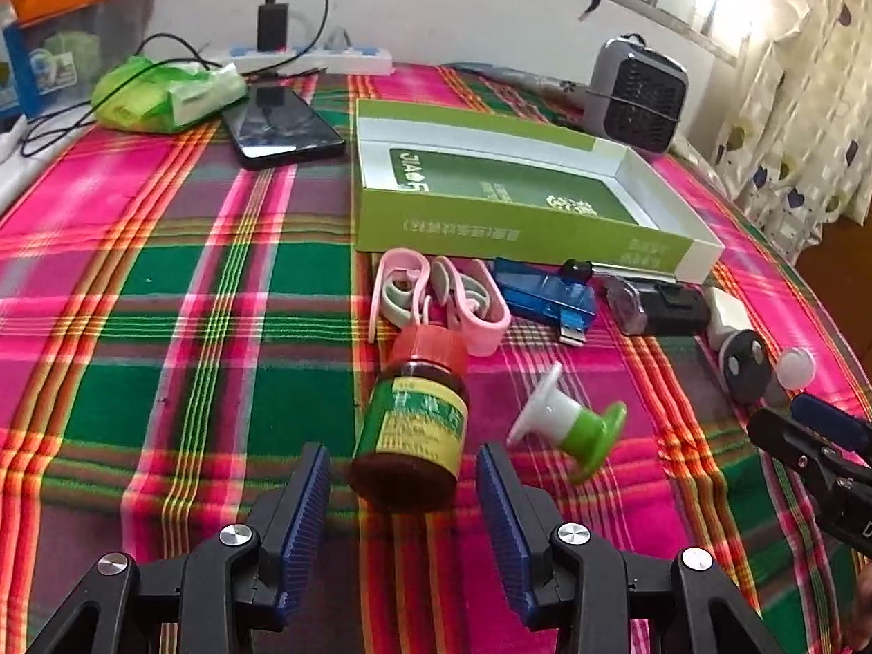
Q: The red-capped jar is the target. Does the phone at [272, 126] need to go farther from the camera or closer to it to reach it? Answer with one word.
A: Closer
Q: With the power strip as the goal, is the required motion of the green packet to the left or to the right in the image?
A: Right
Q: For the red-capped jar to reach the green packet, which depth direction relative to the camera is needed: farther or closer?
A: Farther
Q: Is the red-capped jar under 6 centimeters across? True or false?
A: True
